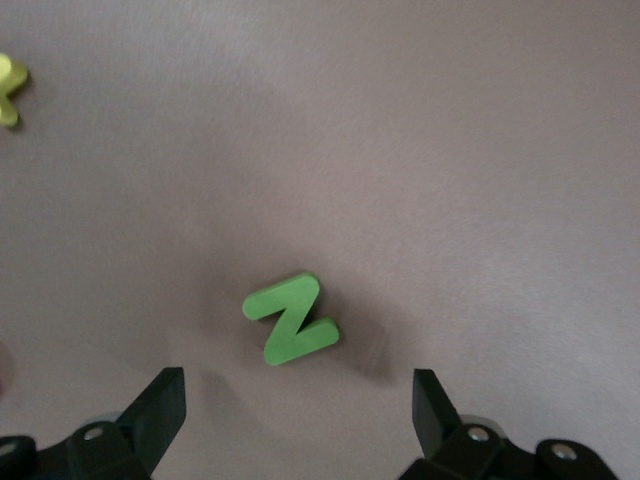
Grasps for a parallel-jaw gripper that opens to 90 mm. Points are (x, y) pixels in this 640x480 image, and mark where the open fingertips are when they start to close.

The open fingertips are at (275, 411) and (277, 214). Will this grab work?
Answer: Yes

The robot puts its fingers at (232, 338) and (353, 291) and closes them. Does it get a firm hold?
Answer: Yes

